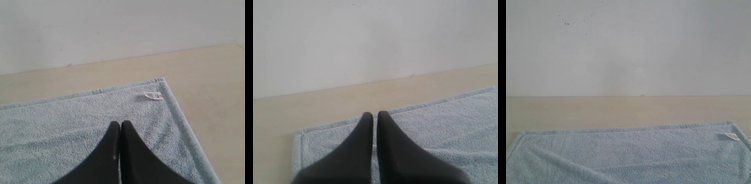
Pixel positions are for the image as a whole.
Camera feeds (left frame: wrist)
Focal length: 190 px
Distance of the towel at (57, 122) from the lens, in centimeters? 42.6 centimeters
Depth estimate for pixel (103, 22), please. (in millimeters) 625 millimeters
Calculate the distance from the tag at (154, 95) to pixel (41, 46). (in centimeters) 44.5 centimeters
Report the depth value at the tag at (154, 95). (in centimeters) 46.5 centimeters
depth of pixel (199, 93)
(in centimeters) 45.2 centimeters
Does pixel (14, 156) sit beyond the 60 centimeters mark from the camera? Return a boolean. false
